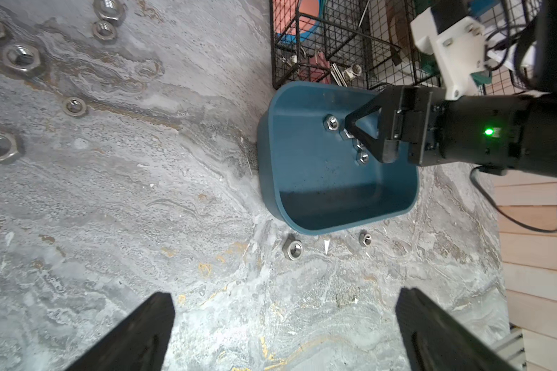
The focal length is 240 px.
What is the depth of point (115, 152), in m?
0.234
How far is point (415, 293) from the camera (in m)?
0.085
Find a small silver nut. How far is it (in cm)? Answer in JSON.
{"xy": [110, 10], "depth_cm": 24.5}
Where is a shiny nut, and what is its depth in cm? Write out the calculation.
Location: (20, 56)
Endpoints: (16, 71), (27, 44)
Size in the image = √((27 - 16)² + (71 - 44)²) = 29 px
Actual size ≈ 2.5 cm
Depth = focal length × actual size / size in the image = 240 × 2.5 / 29 = 20.7 cm
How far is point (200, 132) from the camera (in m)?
0.274
